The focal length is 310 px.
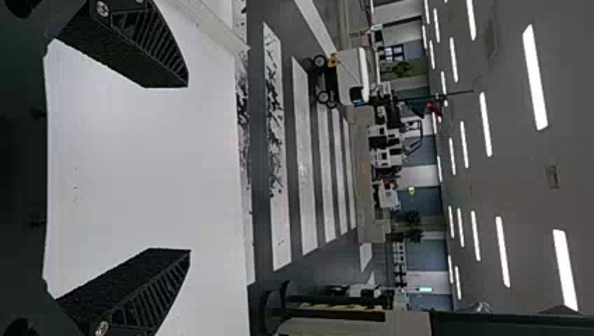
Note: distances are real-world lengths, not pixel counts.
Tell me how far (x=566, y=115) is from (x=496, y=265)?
4.155 metres

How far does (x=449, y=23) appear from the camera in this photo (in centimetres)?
846.9

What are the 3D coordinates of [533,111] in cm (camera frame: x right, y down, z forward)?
(290.6, -69.7, 378.9)

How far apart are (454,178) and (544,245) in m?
6.819

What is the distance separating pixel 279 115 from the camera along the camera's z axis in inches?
117.85

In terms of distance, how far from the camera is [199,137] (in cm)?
59.7

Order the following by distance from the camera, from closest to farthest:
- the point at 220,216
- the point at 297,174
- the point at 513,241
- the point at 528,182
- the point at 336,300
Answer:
the point at 220,216 → the point at 336,300 → the point at 297,174 → the point at 528,182 → the point at 513,241

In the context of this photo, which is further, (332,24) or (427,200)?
(427,200)

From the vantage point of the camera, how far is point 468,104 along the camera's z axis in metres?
7.129

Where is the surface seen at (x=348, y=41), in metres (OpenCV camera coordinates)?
(1.044, -2.830, 6.837)

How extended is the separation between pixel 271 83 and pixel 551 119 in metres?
3.107

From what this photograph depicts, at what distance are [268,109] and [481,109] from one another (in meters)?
5.213

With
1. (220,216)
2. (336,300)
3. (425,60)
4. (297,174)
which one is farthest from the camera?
(425,60)

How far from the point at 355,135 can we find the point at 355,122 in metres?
0.424

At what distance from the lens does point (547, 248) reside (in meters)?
3.745

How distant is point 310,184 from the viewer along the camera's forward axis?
3.703 meters

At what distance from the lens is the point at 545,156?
355.1cm

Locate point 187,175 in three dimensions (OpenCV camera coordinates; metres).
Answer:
(-0.208, 0.016, 0.551)

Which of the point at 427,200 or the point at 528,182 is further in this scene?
the point at 427,200

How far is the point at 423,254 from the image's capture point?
13.873m

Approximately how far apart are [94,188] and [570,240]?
4225 mm

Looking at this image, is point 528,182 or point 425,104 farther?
point 425,104

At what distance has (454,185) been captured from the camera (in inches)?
408.81
